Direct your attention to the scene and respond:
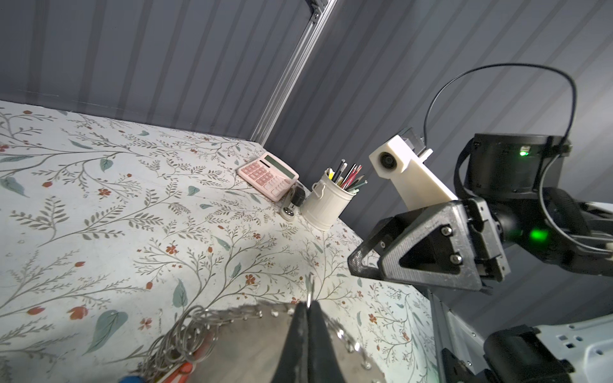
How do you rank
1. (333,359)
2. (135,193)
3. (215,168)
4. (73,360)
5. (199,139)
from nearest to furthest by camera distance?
1. (333,359)
2. (73,360)
3. (135,193)
4. (215,168)
5. (199,139)

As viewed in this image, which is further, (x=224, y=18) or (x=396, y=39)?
(x=396, y=39)

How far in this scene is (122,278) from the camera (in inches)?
8.47

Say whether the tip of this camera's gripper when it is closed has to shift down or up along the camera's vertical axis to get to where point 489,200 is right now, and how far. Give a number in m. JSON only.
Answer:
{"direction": "up", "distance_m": 0.042}

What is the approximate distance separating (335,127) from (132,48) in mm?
516

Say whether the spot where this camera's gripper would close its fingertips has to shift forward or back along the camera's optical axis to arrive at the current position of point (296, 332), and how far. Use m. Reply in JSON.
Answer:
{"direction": "back", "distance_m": 0.019}

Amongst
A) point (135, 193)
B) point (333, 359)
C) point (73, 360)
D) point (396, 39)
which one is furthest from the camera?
point (396, 39)

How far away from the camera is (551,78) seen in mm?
480

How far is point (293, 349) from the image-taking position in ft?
0.224

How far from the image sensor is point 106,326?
18.2cm

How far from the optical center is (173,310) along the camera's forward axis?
8.62 inches

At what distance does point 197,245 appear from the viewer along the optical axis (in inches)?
11.69

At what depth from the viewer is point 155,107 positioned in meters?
0.484

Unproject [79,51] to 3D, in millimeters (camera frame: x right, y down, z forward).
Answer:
(-364, -210, 345)

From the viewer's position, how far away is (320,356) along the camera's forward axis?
65 millimetres

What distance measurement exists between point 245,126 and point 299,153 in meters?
0.205

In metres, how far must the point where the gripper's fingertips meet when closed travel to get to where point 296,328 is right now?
0.018

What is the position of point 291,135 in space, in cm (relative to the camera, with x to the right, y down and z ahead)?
(-5.6, -18.9, 77.2)

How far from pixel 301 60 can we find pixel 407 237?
703 millimetres

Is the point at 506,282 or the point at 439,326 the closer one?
the point at 439,326

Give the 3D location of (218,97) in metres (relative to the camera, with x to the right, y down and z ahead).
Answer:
(-0.242, -0.241, 0.591)

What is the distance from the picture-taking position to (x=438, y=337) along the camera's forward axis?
18.22 inches

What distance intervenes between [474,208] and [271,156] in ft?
1.698

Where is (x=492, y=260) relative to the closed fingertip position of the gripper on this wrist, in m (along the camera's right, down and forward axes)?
(0.151, 0.001, 0.080)

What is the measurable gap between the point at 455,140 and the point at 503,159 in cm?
41.5

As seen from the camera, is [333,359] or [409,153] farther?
[409,153]

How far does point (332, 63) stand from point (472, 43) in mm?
365
